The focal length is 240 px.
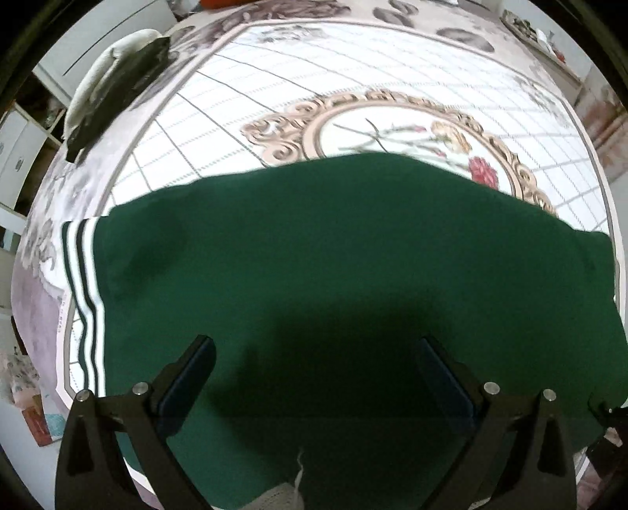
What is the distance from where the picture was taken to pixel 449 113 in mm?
218

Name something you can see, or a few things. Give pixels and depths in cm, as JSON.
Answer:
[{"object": "floral medallion", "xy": [393, 118], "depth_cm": 21.9}, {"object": "rug", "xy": [275, 79], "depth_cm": 25.0}, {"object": "dark green garment", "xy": [353, 255], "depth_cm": 16.3}]

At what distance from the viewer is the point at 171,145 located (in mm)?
235

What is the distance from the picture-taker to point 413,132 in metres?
0.213

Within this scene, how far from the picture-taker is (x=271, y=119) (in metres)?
0.229

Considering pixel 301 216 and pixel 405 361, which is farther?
pixel 301 216

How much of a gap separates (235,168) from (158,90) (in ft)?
1.095

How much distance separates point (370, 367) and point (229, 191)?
0.182 m

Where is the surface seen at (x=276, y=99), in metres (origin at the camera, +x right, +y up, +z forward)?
(-0.049, 0.199, 0.237)

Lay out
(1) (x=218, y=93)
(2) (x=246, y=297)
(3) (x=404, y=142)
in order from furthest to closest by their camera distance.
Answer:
(1) (x=218, y=93) > (3) (x=404, y=142) > (2) (x=246, y=297)

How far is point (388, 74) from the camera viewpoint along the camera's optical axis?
0.790 feet

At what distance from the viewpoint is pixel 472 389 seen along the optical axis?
68 mm

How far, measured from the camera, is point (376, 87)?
23.3 cm

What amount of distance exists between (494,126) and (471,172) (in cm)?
11.4

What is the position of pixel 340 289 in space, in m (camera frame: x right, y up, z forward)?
(0.016, -0.016, 0.156)

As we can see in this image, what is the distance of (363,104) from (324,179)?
128 millimetres

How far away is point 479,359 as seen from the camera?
0.122 m

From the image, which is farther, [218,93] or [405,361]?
[218,93]
